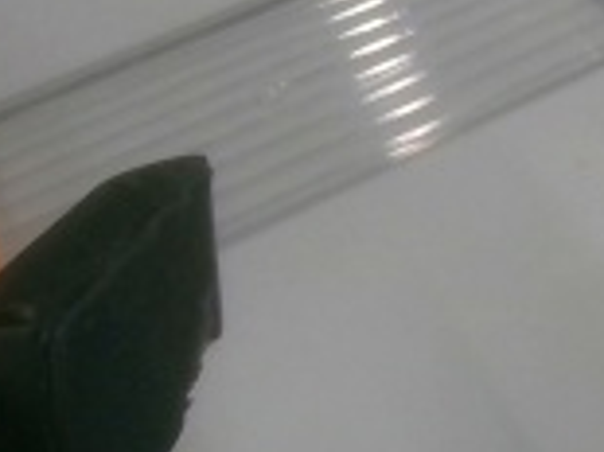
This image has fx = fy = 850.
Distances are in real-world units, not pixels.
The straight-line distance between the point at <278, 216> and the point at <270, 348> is 4.1 cm.
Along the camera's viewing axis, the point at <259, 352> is 22.7 cm out.
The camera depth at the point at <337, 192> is 24.9 cm.
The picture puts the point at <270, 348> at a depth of 22.6 cm.
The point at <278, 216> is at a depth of 24.9 cm.
